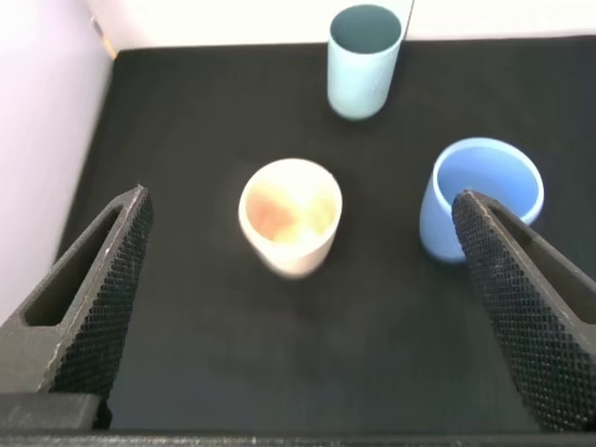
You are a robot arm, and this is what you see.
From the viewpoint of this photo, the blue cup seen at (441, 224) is 0.336 meters away.
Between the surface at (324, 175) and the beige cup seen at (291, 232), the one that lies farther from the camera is the beige cup seen at (291, 232).
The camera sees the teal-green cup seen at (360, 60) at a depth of 0.378 meters.
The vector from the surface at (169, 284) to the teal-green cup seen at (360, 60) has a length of 0.285 meters.
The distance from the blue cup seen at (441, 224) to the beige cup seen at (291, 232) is 0.144 meters.
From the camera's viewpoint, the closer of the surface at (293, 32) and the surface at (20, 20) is the surface at (20, 20).
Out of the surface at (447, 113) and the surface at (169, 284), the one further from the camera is the surface at (447, 113).
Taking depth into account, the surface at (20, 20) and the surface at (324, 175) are 0.358 meters apart.
